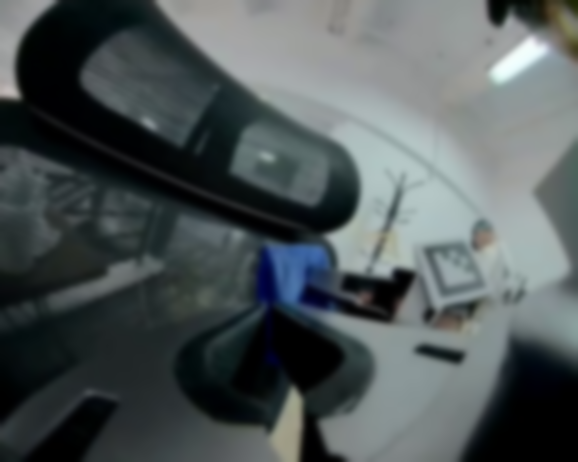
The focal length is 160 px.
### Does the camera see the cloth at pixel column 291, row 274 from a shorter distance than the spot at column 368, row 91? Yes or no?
yes

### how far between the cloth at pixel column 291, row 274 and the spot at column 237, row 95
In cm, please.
20.5 cm

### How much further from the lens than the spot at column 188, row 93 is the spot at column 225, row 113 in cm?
Estimated 3.0 cm.

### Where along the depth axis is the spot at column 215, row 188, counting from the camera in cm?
Somewhere near 13.1 cm.

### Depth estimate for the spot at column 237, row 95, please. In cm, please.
That's 13.3 cm.

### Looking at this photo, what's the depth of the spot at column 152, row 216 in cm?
10.3 cm.

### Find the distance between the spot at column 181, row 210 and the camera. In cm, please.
I'd say 12.0 cm.

